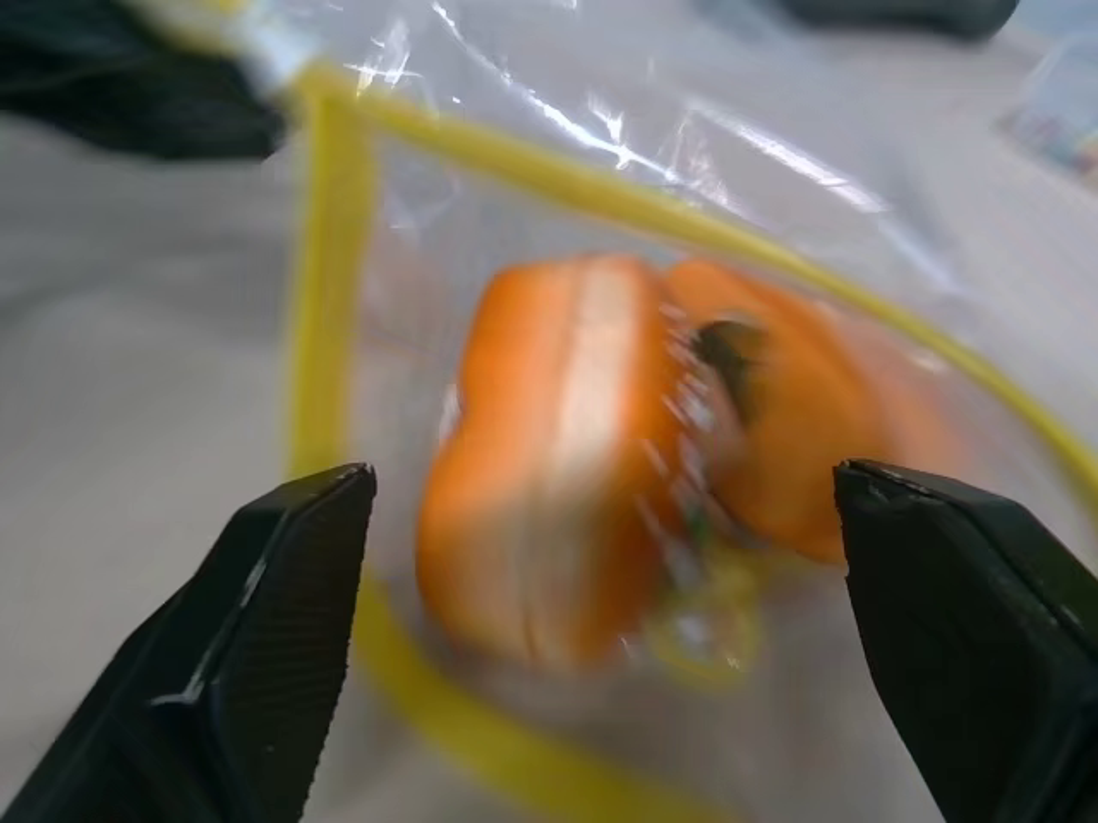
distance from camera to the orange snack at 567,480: 9.5 centimeters
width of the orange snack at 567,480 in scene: 4.1 centimeters
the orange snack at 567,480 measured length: 7.1 centimeters
